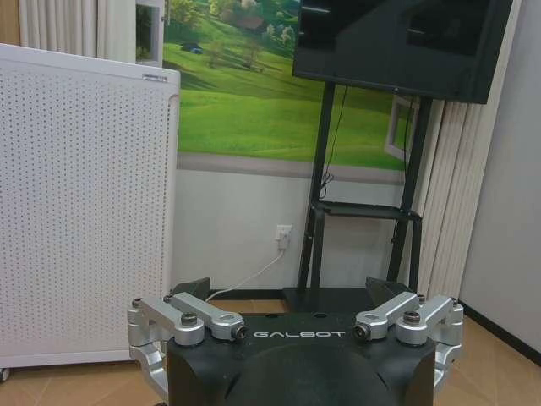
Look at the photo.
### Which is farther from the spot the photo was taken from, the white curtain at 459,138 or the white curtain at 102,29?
Checking the white curtain at 459,138 against the white curtain at 102,29, the farther from the camera turns out to be the white curtain at 459,138.

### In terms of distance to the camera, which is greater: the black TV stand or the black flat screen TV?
When the black TV stand and the black flat screen TV are compared by camera distance, the farther is the black TV stand.

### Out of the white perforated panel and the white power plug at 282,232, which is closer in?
From the camera's viewpoint, the closer of the white perforated panel and the white power plug at 282,232 is the white perforated panel.

